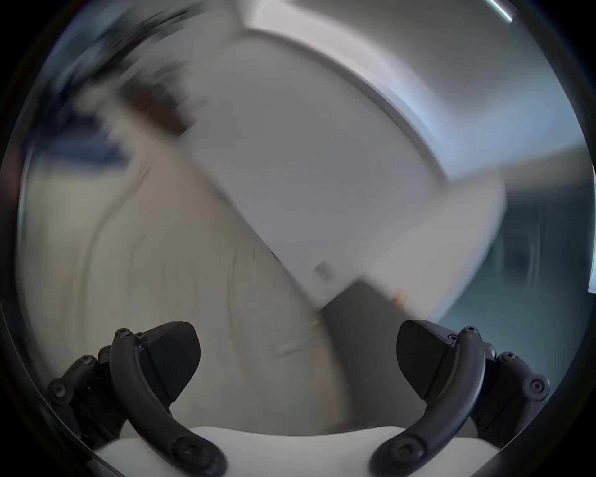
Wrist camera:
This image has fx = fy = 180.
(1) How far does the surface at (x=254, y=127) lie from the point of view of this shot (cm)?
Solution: 142.6 centimeters
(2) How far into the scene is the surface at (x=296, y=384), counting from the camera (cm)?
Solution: 53.1 centimeters
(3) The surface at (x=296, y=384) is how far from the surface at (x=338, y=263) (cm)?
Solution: 108.5 centimeters
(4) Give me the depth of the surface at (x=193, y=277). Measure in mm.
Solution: 381 millimeters
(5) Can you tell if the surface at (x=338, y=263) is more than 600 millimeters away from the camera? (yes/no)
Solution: yes
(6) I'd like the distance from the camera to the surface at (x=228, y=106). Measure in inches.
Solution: 55.2 inches
